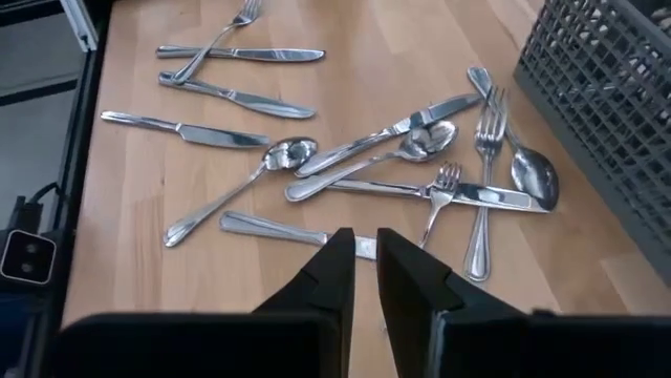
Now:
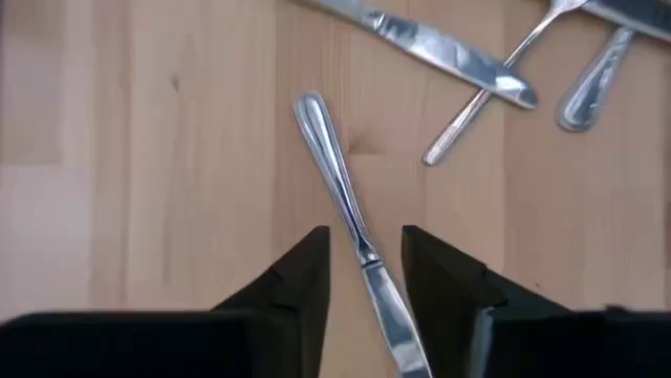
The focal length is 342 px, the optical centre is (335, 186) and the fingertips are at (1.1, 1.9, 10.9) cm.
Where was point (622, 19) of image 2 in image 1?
[478, 203]
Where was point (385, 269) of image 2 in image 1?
out of view
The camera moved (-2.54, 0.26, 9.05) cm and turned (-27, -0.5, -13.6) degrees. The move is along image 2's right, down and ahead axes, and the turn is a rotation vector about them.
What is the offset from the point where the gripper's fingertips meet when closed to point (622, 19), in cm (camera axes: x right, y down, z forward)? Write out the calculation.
In image 1: (478, 203)
Lens distortion: small
Without the rotation = (478, 203) rotated by (27, 0.5, 13.6) degrees = (503, 72)
Disparity in x = 503 − 622 = -119 px
Pixels from centre = 503 − 335 = 168 px
Depth = (focal length × move right − pixels from centre × move ahead) / disparity = (342 × (-2.54) − 168 × 9.05) / (-119) = (-868.68 − 1520.4) / (-119) = -2389.08 / (-119) = 20.1 cm
Right of the camera ≈ 17.1 cm
Down from the camera ≈ -9.9 cm
From the fingertips = (right, down, depth) − fingertips = (17.1, -9.9, 20.1) − (1.1, 1.9, 10.9) = (16.0, -11.8, 9.2) cm
Between the fingers? no
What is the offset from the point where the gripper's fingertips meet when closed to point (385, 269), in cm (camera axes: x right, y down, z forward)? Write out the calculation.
In image 1: out of view, so can't triangulate
Depth ≈ 20.5 cm
Right of the camera = (x − centre x) × depth / focal length = (385 − 335) × 20.5 / 342 = 3.0 cm
Down from the camera = (y − centre y) × depth / focal length = (269 − 186) × 20.5 / 342 = 5.0 cm
From the fingertips = (right, down, depth) − fingertips = (3.0, 5.0, 20.5) − (1.1, 1.9, 10.9) = (1.9, 3.1, 9.6) cm
Between the fingers? no
